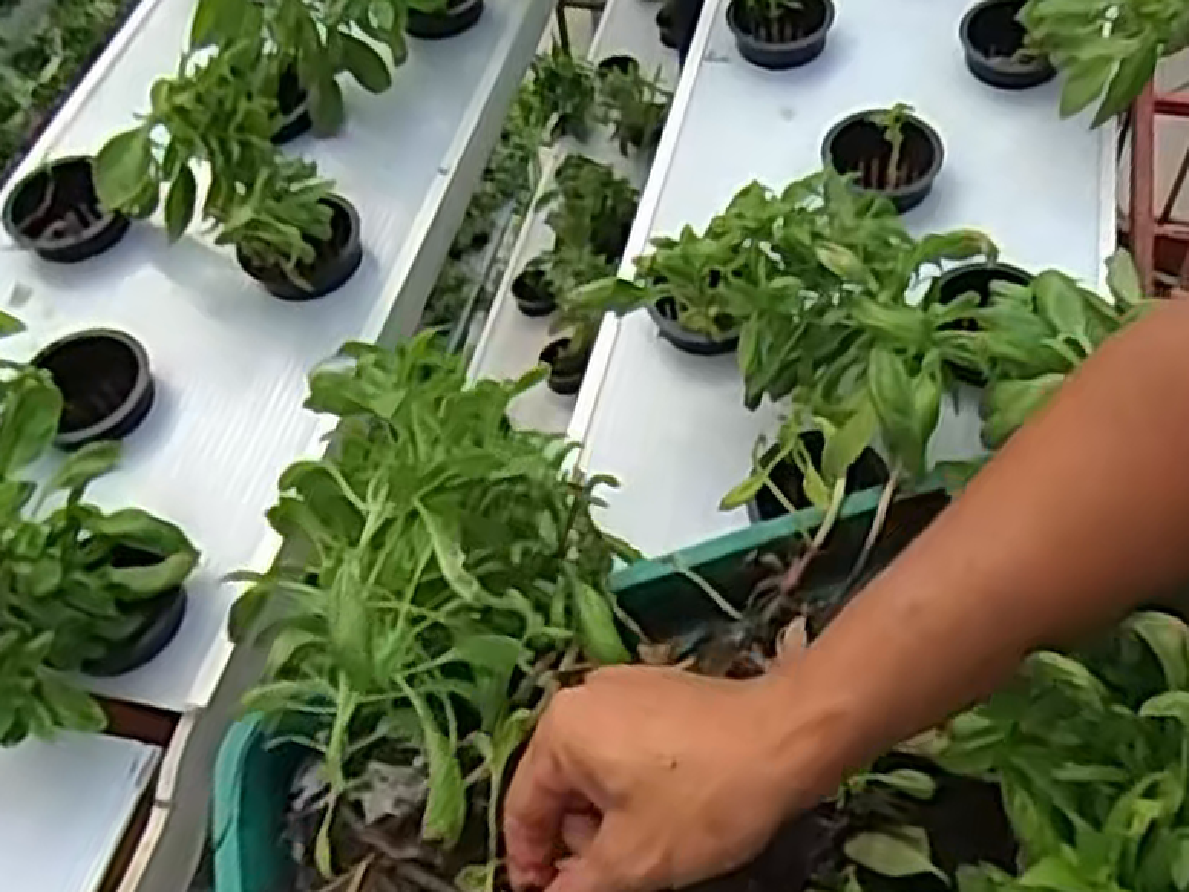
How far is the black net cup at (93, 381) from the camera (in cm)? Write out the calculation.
Edges: (82, 330), (115, 440)
Actual size ~ 7.0 cm
Size in pixels = sqrt((115 - 82)**2 + (440 - 330)**2) = 115 px
Focal length ~ 1200 px
Depth = focal length * actual size / size in pixels = 1200 * 7.0 / 115 = 73.0 cm
